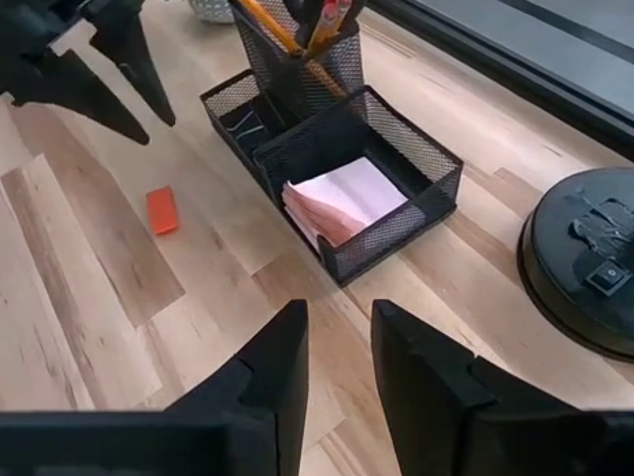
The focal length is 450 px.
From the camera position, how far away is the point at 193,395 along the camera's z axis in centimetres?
6.2

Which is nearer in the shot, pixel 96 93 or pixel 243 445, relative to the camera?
pixel 243 445

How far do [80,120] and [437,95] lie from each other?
1.154 ft

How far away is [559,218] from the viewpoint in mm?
287

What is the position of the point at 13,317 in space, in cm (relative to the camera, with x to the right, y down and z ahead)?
(-23.0, 6.0, 32.9)

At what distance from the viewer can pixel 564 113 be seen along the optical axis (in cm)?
36.6

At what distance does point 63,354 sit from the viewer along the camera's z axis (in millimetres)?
307

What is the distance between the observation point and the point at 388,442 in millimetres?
254

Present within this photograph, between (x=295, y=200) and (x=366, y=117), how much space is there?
0.100 meters

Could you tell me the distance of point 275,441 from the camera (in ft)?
0.190

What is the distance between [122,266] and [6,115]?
0.882ft

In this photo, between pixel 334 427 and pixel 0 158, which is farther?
pixel 0 158

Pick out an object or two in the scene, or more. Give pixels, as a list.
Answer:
- black mesh organizer [329,170]

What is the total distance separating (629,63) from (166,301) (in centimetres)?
179.5

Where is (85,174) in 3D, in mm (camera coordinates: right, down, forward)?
(-212, -58, 403)

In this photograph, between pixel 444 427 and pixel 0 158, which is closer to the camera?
pixel 444 427

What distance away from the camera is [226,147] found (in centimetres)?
39.9

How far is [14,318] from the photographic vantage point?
32.8 centimetres
